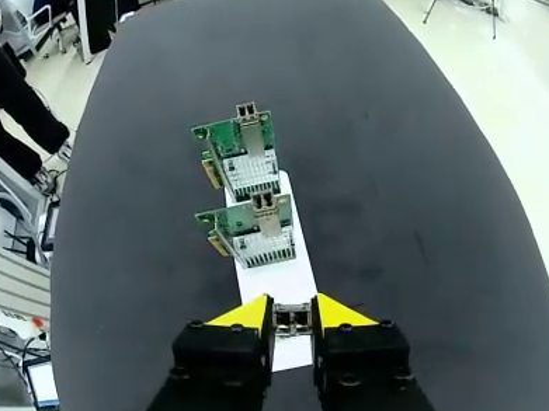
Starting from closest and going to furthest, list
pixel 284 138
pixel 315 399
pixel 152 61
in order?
pixel 315 399 → pixel 284 138 → pixel 152 61

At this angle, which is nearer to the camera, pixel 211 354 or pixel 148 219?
pixel 211 354

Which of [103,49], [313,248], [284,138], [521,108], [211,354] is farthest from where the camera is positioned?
[103,49]

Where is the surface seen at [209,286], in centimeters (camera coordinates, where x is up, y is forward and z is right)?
(-9.1, 31.8, -7.3)

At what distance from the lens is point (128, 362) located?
0.284 metres

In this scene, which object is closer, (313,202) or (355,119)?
(313,202)

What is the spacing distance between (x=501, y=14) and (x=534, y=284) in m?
3.101

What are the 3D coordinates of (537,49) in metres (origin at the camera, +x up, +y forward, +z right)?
(1.392, 1.585, 2.333)

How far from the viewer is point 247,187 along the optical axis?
31.0 cm

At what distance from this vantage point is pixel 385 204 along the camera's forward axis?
0.337 m

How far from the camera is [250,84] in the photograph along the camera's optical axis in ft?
1.473

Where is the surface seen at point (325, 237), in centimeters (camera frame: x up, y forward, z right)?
(-3.6, 32.8, 5.6)

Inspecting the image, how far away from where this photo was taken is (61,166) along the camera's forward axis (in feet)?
4.702

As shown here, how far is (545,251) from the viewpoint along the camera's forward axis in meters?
0.941

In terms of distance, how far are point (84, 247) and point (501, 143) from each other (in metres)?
1.747

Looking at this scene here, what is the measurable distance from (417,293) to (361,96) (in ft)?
0.971

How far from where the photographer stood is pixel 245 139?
0.800 feet

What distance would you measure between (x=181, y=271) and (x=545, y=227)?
155.9cm

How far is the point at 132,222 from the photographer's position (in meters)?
0.362

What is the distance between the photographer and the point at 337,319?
10.8cm

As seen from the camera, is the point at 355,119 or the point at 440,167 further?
the point at 355,119

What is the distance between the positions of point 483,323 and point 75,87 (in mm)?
2560

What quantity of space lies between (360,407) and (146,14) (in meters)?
0.889
